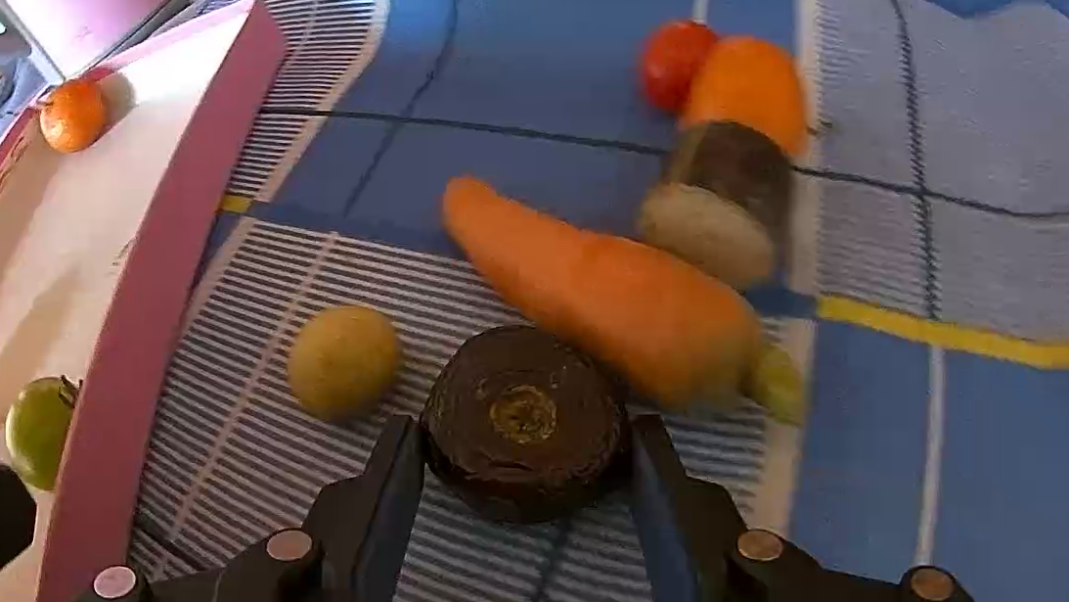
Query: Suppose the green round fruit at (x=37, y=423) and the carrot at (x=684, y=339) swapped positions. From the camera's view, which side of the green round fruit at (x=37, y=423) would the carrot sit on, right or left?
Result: left
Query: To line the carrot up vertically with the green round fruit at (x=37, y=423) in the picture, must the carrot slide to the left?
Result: yes
